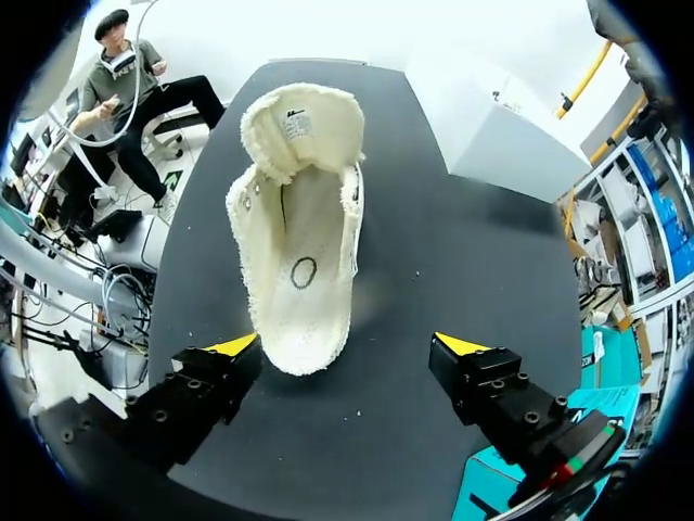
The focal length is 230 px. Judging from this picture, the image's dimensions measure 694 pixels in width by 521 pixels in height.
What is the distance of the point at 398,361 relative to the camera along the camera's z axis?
20.6 centimetres

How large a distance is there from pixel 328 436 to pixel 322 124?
27.3cm

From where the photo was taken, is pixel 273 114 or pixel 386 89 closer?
pixel 273 114

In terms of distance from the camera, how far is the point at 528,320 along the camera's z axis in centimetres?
23.8

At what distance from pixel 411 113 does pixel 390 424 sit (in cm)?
47.6

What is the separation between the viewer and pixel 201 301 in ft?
0.657

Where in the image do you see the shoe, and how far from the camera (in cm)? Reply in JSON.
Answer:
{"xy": [297, 228], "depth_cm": 23.1}

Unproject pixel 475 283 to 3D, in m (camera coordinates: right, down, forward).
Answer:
(0.153, 0.031, 0.247)

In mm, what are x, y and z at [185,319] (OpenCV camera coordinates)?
(-173, 65, 191)

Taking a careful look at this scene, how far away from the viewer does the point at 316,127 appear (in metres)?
0.156

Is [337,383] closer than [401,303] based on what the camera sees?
Yes

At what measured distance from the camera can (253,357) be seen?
99 millimetres

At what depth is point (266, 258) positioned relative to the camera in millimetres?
180

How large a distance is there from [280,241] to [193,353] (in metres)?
0.151

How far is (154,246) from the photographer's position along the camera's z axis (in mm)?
684

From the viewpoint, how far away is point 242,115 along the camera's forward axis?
0.307 metres

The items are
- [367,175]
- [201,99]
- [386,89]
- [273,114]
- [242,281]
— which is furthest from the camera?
[201,99]

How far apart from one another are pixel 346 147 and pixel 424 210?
152 millimetres
